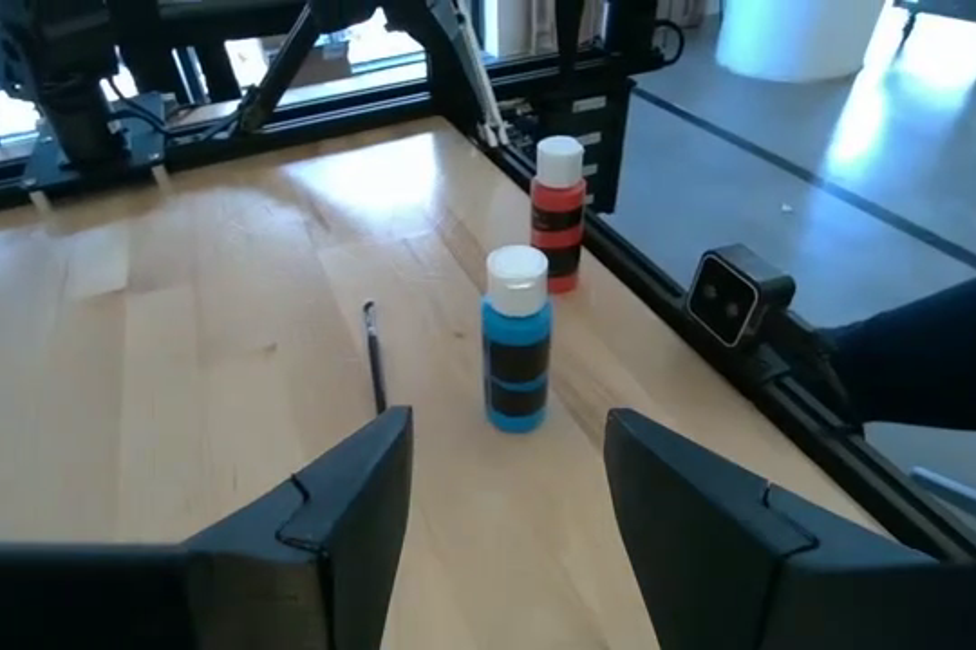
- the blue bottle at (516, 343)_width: 3 centimetres
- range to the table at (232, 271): 44 centimetres
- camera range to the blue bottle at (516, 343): 27 centimetres
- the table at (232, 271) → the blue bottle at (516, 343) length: 27 centimetres
